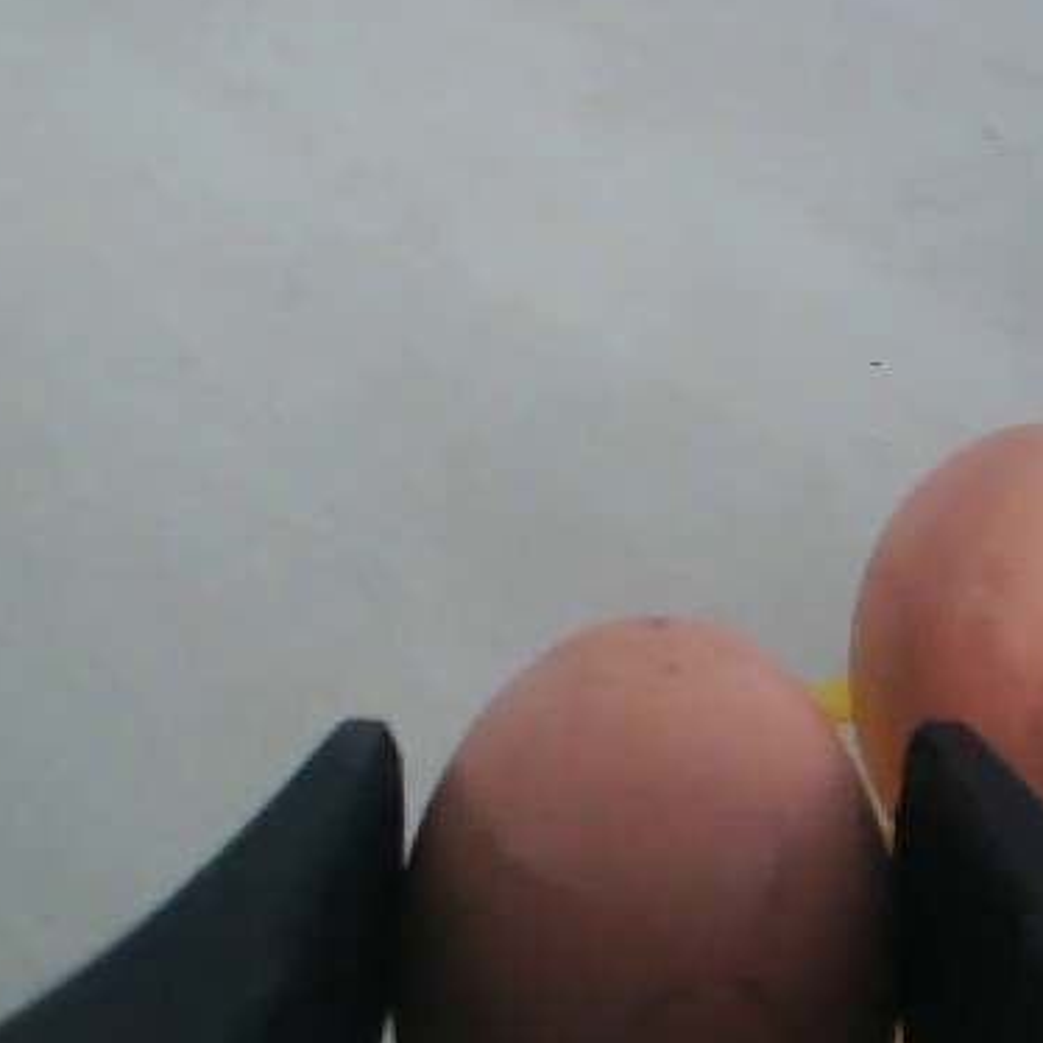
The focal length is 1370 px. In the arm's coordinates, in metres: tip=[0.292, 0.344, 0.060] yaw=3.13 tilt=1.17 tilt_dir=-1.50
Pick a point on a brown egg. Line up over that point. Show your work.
Brown egg: at (642, 935)
Spot straight below the gripper: (659, 820)
Offset right in the image ~ 0.002 m
Offset up in the image ~ -0.019 m
Image right, in the arm's axes = (cos(yaw), sin(yaw)) = (cos(3.13), sin(3.13)) = (-1.000, 0.012)
Image up, in the arm's axes = (-sin(yaw), cos(yaw)) = (-0.012, -1.000)
Move = offset right * image right + offset up * image up = 0.002 * (-1.000, 0.012) + (-0.019) * (-0.012, -1.000) = (-0.002, 0.019) m
Goal = tip + move = (0.292, 0.344) + (-0.002, 0.019) = (0.290, 0.363) m
Length of the move = sqrt((-0.002)**2 + 0.019**2) = 0.019 m
Already lined up (within 0.02 m)? 0.019 < 0.02, so yes
